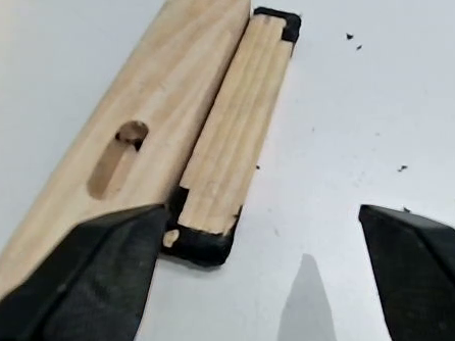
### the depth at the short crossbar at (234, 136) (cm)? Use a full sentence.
In this image, the depth of the short crossbar at (234, 136) is roughly 12.4 centimetres.

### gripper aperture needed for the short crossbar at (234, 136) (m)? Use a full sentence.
The span of the short crossbar at (234, 136) from edge to edge is 0.025 metres.

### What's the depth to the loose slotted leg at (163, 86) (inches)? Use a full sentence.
Along the camera's viewing axis, the loose slotted leg at (163, 86) is 4.9 inches out.

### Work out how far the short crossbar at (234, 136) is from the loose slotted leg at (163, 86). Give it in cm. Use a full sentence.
The direct distance between the short crossbar at (234, 136) and the loose slotted leg at (163, 86) works out to 3.4 centimetres.

